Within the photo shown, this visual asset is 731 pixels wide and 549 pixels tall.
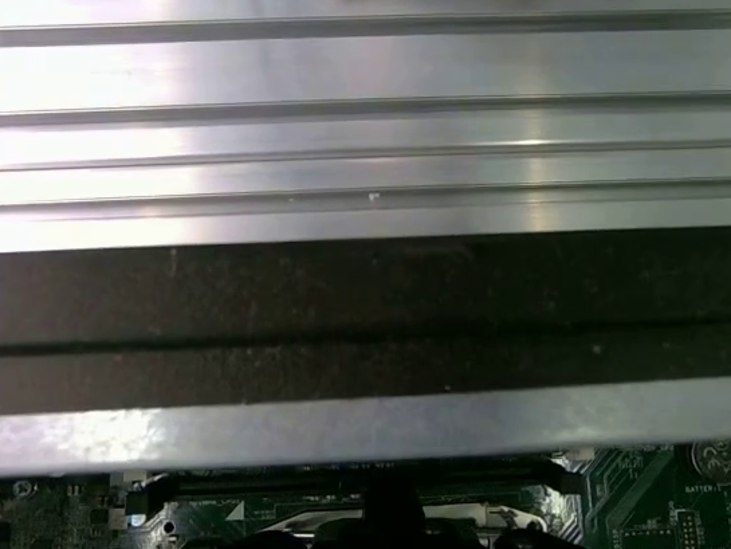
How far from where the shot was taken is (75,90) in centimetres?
22.8

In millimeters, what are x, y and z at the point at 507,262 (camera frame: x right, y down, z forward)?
(12, -1, 44)

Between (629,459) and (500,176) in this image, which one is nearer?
(629,459)

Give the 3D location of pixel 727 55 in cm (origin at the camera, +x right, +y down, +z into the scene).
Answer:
(16.5, -10.0, 23.8)

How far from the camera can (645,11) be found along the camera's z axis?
0.780 feet

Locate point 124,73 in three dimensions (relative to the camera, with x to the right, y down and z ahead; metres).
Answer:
(-0.105, -0.087, 0.229)

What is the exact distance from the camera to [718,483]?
18.5 centimetres

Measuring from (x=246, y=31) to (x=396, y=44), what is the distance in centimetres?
6.7

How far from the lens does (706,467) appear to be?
0.18m

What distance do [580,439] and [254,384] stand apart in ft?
0.09

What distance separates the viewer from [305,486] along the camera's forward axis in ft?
0.60

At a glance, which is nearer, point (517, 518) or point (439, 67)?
point (517, 518)

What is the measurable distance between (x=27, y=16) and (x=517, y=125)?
220mm

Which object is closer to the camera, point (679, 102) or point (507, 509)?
point (507, 509)

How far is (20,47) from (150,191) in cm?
8.6

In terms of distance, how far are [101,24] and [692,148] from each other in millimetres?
269

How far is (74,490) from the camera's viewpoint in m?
0.18

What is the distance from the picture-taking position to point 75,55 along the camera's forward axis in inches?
9.02

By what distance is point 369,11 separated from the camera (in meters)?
0.23

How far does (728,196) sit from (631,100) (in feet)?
0.20

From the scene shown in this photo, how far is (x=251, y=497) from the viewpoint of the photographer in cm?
18.3
